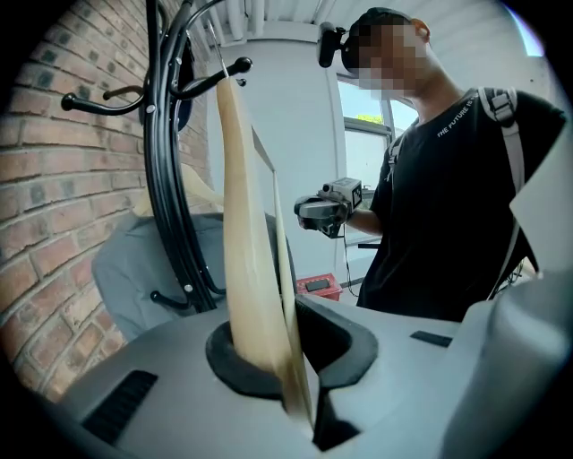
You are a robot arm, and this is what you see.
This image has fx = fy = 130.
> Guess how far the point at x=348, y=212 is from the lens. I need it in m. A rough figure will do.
0.31
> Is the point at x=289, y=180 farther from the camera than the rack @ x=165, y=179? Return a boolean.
true
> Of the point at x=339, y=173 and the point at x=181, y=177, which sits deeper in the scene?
point at x=339, y=173
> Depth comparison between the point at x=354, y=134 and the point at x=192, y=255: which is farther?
point at x=354, y=134
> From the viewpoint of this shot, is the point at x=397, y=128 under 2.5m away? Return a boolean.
true
